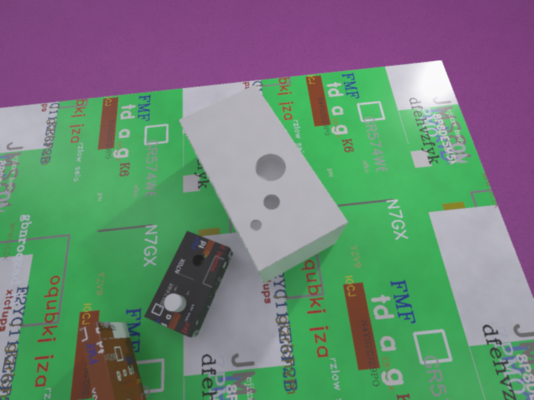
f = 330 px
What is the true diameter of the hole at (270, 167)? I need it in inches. 1 inch
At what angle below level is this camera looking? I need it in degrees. 68 deg
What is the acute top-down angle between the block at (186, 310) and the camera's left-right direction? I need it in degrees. 68 deg
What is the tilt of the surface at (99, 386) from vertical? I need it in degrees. 90 deg
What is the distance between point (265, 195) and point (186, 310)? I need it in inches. 5 inches
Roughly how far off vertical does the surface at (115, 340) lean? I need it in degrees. 0 deg
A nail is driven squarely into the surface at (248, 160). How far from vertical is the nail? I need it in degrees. 0 deg
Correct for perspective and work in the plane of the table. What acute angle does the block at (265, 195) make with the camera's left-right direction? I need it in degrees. 61 deg
